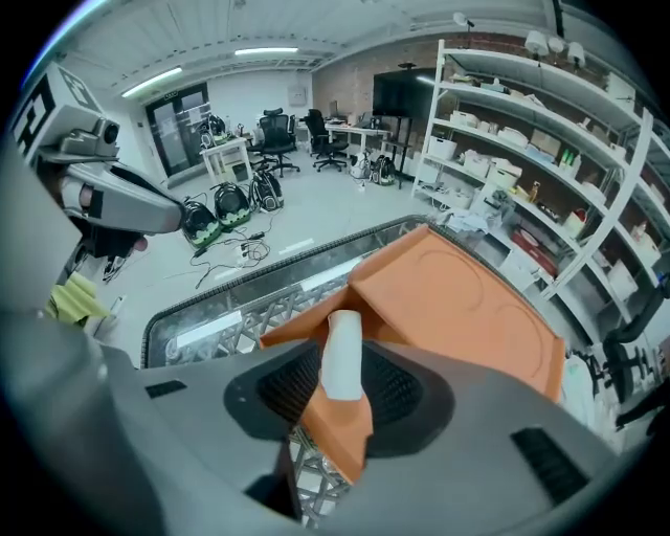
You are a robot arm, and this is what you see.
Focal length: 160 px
<question>Need the farther of the point at column 329, row 179 and the box at column 472, row 305 from the camera.</question>
<answer>The point at column 329, row 179 is the more distant one.</answer>
<question>Need the farther of the point at column 377, row 162 and the point at column 402, row 335 from the camera.</question>
<answer>The point at column 377, row 162 is the more distant one.</answer>
<question>Need the farther of the point at column 466, row 314 and the point at column 254, row 244 from the camera.</question>
<answer>The point at column 254, row 244 is the more distant one.</answer>
<question>Need the farther of the point at column 241, row 207 and the point at column 225, row 163 from the camera.</question>
<answer>The point at column 225, row 163 is the more distant one.</answer>
